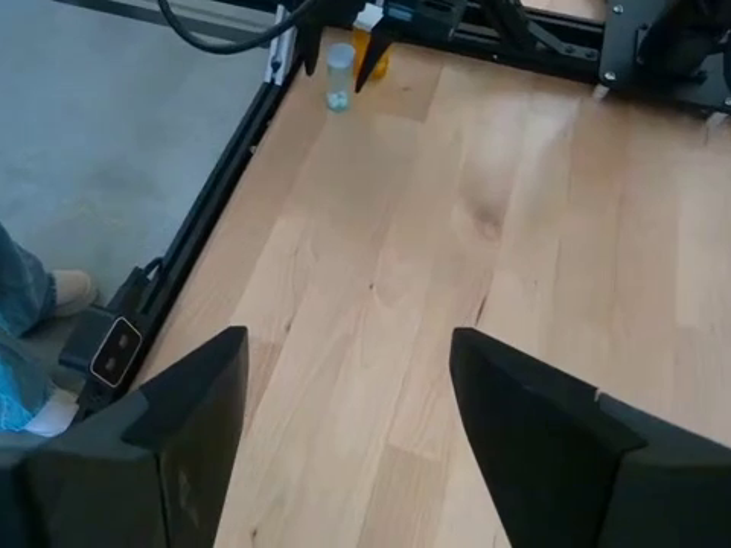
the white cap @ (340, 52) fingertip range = 39.7 centimetres
